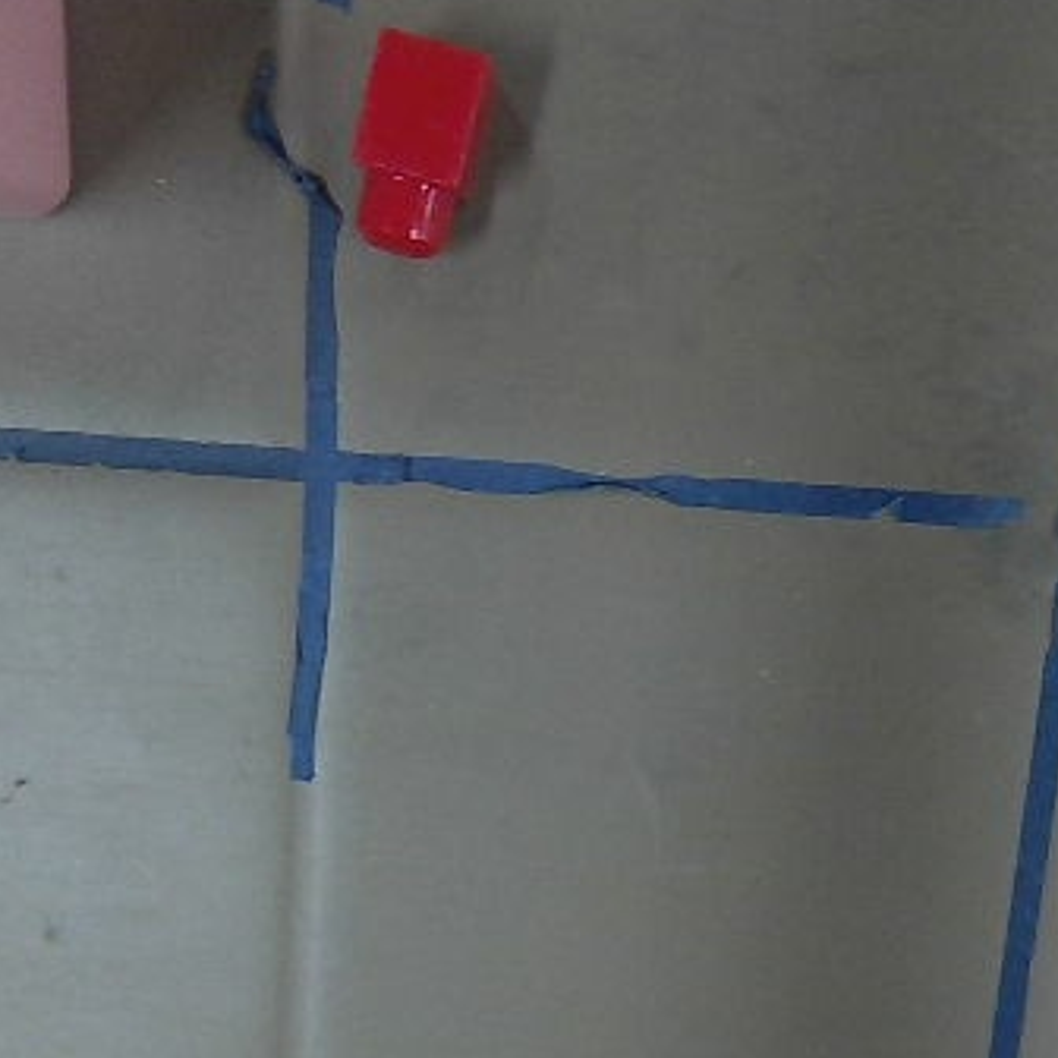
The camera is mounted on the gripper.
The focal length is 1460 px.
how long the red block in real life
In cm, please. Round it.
It's 6 cm long.

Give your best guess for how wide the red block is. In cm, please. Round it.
3 cm wide.

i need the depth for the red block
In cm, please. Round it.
The depth is 41 cm.

